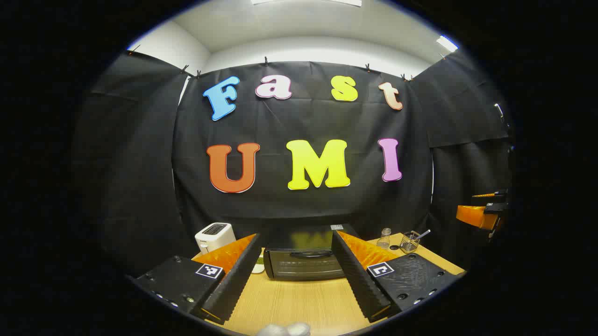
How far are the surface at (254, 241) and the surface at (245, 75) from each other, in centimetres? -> 105 cm
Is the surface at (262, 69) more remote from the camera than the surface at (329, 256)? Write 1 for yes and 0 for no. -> 1
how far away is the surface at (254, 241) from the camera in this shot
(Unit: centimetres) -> 12 cm
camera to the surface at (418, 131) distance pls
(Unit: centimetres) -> 75 cm
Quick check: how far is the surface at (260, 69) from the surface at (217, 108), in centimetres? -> 42 cm
